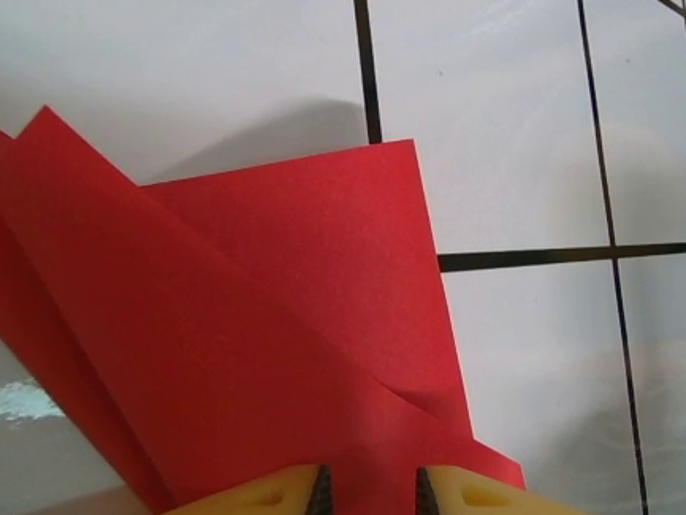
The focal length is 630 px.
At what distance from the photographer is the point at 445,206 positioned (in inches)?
5.38

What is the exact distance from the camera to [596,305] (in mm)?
178

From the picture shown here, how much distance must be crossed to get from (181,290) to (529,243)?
0.100 meters

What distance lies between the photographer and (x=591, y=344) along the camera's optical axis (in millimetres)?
173

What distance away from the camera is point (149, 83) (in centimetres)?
9.3

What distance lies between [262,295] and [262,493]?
28 mm

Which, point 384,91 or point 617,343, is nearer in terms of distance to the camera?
point 384,91

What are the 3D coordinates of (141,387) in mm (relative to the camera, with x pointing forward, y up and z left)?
(84, -17, 27)

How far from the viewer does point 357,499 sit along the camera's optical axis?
10.2 centimetres

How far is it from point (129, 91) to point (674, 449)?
0.201 m

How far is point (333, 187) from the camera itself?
10.5cm

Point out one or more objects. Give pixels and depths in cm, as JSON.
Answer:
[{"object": "paper", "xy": [225, 278], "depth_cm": 9.0}]

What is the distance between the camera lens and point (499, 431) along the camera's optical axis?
14.0 cm

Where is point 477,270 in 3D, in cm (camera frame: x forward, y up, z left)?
(14.2, -0.3, -3.1)

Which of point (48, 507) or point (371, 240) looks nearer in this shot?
point (48, 507)

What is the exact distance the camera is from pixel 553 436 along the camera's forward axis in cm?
15.5

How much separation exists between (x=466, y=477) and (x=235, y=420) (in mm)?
33

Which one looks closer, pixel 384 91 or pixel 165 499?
pixel 165 499
